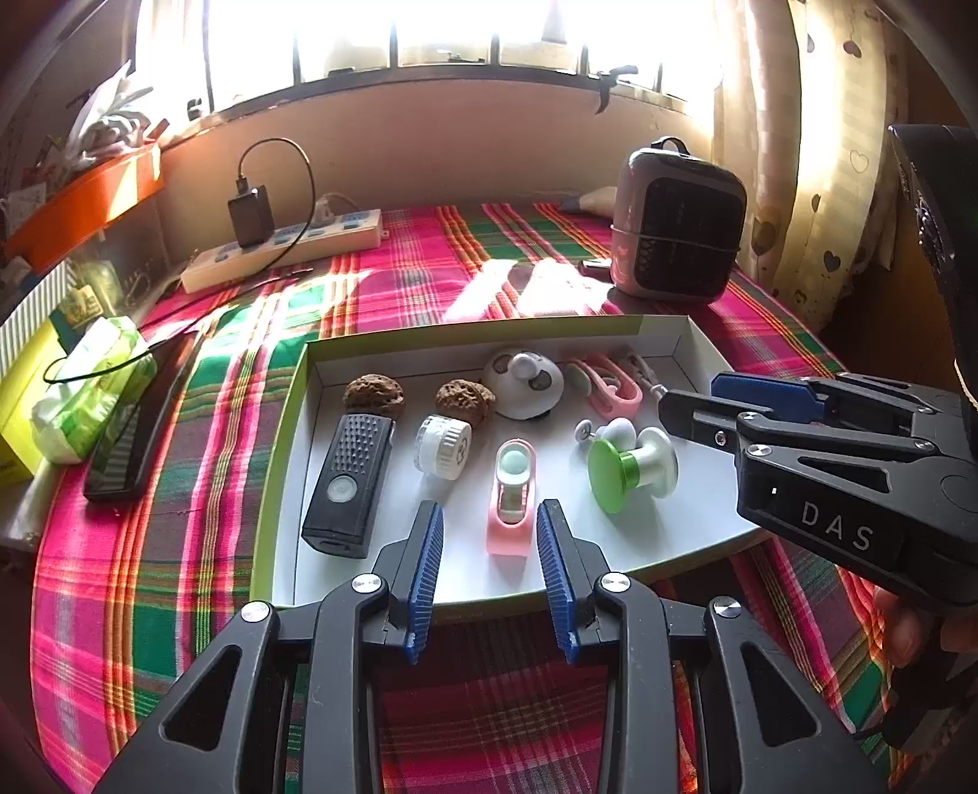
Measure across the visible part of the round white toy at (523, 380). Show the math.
Physical span ≈ 3.6 cm
Opposite edges: (523, 352), (523, 420)
Apparent span = 420 - 352 = 68 px
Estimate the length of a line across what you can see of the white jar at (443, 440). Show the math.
Physical span ≈ 2.8 cm
Opposite edges: (434, 478), (449, 417)
Apparent span = √((449 - 434)² + (478 - 417)²) = 63 px
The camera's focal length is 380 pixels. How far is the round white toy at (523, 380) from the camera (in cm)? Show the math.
Depth = focal length · physical span / apparent span = 380 · 3.6 / 68 = 20.1 cm
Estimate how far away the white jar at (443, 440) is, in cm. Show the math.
Depth = focal length · physical span / apparent span = 380 · 2.8 / 63 = 16.9 cm
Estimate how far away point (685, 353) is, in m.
0.226
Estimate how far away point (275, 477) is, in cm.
13.8
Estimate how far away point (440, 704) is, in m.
0.109
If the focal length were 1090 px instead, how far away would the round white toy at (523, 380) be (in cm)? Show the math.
Depth = focal length · physical span / apparent span = 1090 · 3.6 / 68 = 57.7 cm
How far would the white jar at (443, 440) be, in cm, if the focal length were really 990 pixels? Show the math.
Depth = focal length · physical span / apparent span = 990 · 2.8 / 63 = 44.0 cm
